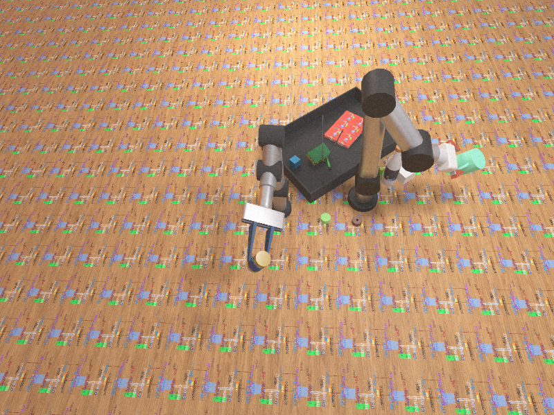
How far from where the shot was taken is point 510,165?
5.180 ft

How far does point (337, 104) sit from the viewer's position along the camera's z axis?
183.0 centimetres

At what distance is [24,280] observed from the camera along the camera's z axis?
1.46 m

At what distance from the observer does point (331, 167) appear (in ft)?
5.39

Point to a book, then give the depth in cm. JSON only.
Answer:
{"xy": [349, 127], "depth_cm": 174.9}

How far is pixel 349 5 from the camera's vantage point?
235.7 centimetres

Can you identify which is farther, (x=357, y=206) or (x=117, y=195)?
(x=117, y=195)

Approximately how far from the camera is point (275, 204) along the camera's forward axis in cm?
146.1

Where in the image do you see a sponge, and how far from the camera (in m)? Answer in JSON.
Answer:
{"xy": [317, 154], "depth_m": 1.647}

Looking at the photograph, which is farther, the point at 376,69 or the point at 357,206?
the point at 357,206

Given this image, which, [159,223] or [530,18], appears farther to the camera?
[530,18]

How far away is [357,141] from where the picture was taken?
1715 millimetres

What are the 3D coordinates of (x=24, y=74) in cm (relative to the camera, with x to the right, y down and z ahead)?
(-160.9, -85.0, 221.8)

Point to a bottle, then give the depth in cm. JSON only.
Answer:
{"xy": [392, 168], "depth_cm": 146.2}

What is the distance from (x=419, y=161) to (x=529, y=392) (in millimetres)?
823

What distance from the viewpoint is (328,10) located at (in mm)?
2345

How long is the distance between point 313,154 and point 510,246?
899 millimetres

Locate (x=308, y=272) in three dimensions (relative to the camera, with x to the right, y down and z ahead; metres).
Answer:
(0.128, 0.259, 1.382)

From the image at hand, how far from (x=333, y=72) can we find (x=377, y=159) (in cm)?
96.5

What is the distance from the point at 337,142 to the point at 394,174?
0.35 meters
